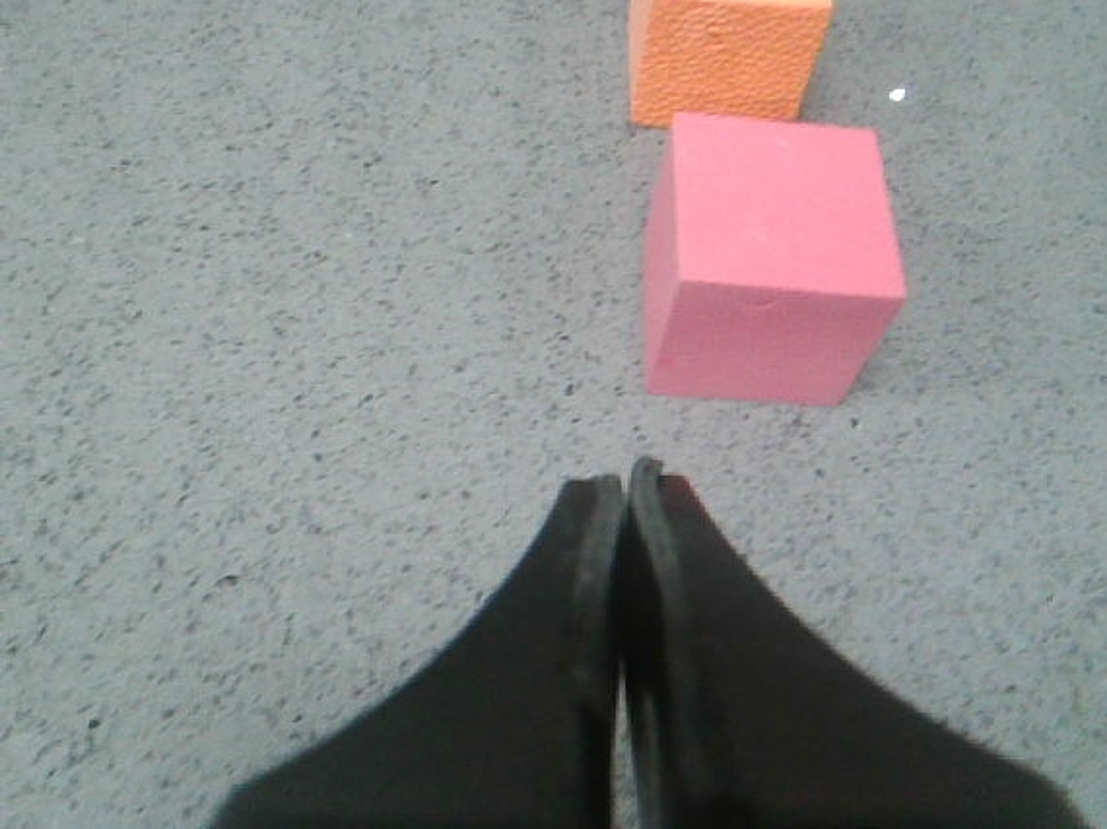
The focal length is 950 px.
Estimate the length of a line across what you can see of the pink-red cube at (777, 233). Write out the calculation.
True span ≈ 8.0 cm
Edges: (767, 398), (784, 123)
Span in pixels = √((784 - 767)² + (398 - 123)²) = 276 px
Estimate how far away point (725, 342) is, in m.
0.26
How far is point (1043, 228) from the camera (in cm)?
34.7
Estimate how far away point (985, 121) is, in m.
0.37
